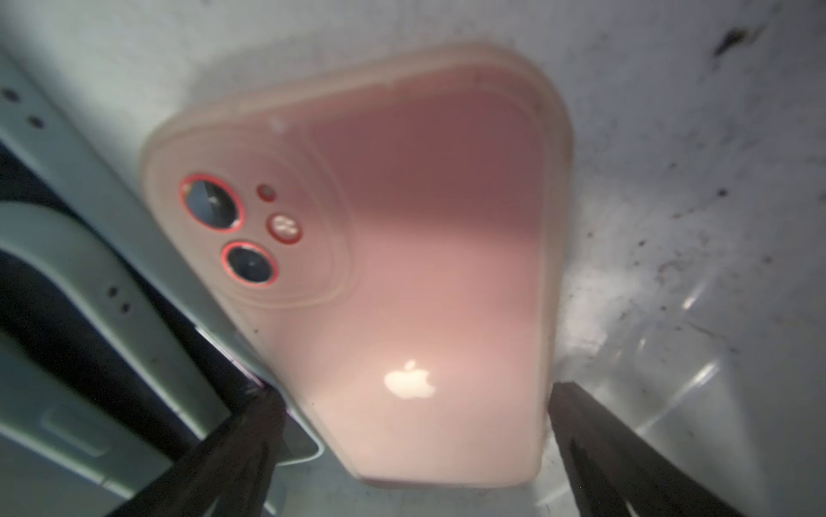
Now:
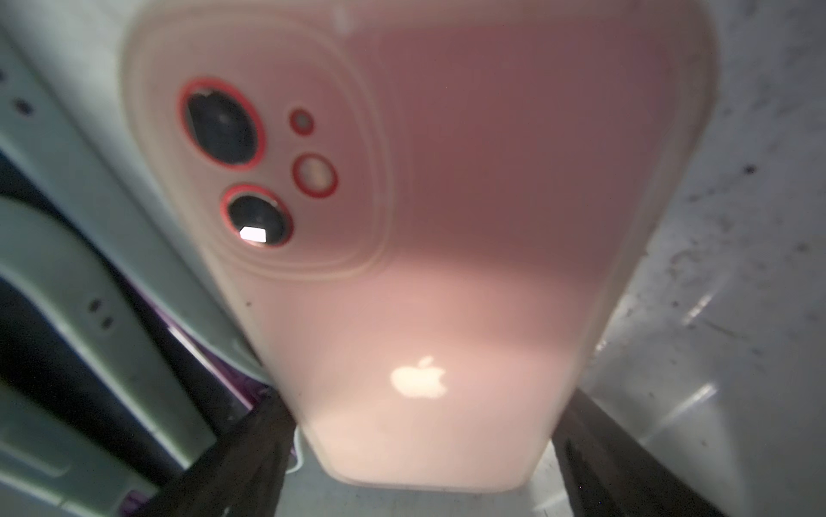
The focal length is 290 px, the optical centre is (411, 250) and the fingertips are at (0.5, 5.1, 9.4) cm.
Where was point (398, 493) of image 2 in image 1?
[408, 491]
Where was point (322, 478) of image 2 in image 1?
[336, 475]
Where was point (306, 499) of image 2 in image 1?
[318, 495]
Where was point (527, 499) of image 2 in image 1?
[530, 495]
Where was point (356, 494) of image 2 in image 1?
[366, 491]
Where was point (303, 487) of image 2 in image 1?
[316, 484]
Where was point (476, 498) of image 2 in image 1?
[482, 494]
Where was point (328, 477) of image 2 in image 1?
[348, 476]
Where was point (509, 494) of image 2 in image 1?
[514, 490]
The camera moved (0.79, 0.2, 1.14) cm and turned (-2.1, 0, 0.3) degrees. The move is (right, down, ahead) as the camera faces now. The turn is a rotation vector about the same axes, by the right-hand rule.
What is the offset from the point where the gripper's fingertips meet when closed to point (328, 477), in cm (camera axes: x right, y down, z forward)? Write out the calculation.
In image 1: (348, 476)
Lens distortion: small
Corrected for the turn = (348, 476) rotated by (2.1, 0, -0.3) degrees = (351, 460)
Parallax in x = 351 - 328 = 23 px
Pixels from centre = 351 - 411 = -60 px
Depth = (focal length × move right - pixels from centre × move ahead) / parallax = (290 × 0.79 - (-60) × 1.14) / 23 = (229.1 - (-68.4)) / 23 = 297.5 / 23 = 12.9 cm
Right of the camera ≈ -3.7 cm
Down from the camera ≈ 9.5 cm
From the fingertips = (right, down, depth) - fingertips = (-3.7, 9.5, 12.9) - (0.5, 5.1, 9.4) = (-4.2, 4.4, 3.5) cm
Between the fingers? no
